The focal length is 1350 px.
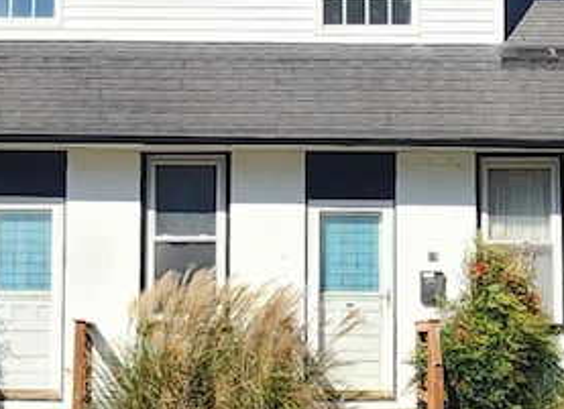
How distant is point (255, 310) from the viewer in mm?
12627

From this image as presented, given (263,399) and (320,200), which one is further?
(320,200)

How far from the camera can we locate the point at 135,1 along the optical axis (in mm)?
15257

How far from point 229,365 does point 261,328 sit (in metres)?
0.46

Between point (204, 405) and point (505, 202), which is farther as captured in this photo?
point (505, 202)

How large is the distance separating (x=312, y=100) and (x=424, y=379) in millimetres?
3087

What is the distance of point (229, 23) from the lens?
15.3 meters

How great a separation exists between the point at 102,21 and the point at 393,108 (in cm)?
349

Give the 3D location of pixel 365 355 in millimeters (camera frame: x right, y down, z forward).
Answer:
(867, 1579, 14415)

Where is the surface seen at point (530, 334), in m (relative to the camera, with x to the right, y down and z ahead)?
(2.37, 1.25, 13.34)

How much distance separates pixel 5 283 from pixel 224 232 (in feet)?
7.84

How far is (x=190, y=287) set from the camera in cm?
1269

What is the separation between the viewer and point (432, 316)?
14.2m

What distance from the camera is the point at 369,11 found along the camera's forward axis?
1557 cm

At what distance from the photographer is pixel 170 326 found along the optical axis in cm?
1246

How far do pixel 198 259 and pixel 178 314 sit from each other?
1.93m

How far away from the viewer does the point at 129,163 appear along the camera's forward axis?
14217 millimetres

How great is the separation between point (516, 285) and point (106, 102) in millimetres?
4572

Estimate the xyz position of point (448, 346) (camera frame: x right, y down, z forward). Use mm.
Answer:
(1603, 1375, 13356)

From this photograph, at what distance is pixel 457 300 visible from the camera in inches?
551
